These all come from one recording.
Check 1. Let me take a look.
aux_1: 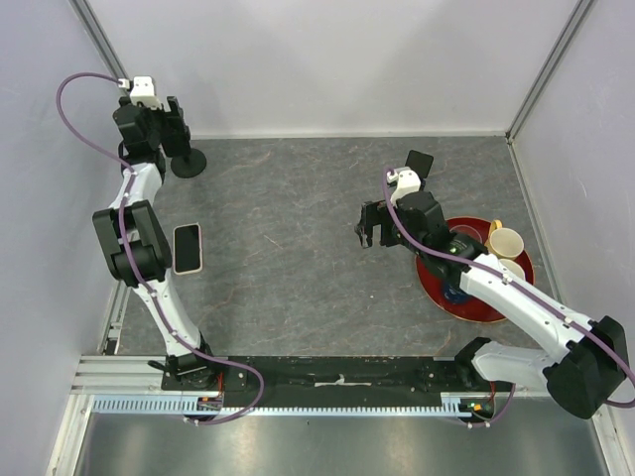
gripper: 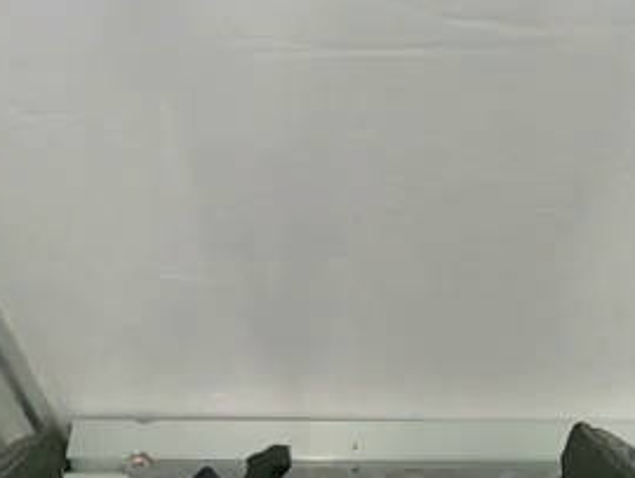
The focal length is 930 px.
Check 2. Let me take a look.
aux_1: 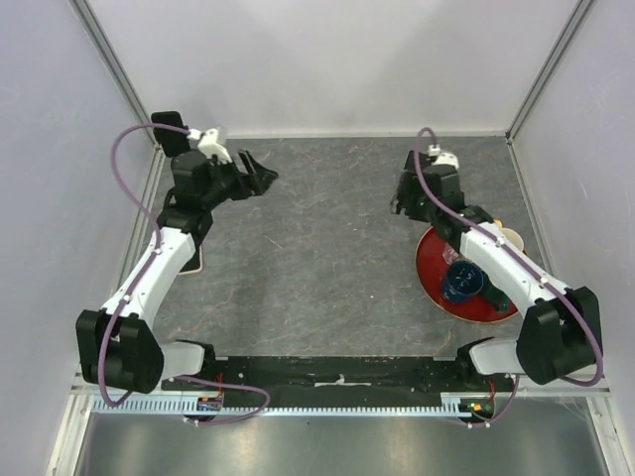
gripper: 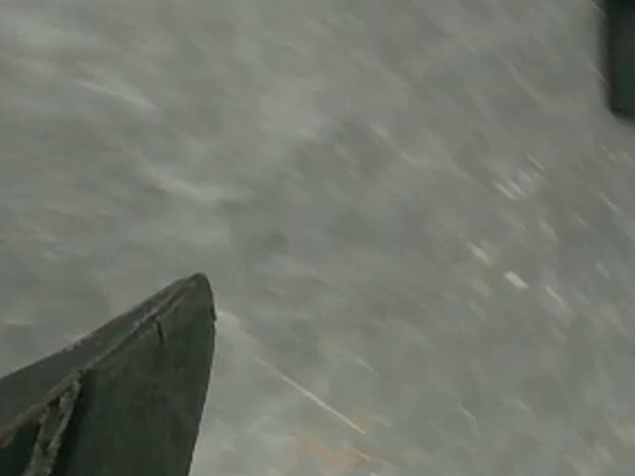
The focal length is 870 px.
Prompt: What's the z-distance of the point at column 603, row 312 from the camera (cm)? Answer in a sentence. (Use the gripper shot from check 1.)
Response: I'd estimate 37.4 cm.

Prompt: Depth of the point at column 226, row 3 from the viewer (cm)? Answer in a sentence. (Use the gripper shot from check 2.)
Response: I'd say 43.4 cm.

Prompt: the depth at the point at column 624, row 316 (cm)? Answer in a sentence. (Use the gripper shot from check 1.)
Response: The camera is 37.6 cm from the point at column 624, row 316.

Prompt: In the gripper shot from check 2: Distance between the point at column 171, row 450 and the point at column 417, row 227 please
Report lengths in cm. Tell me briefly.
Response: Estimated: 32.6 cm.

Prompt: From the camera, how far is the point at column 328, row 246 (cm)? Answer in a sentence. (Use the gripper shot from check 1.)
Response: It's 35.3 cm away.

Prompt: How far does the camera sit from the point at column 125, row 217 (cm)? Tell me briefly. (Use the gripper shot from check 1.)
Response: About 34.6 cm from the camera.

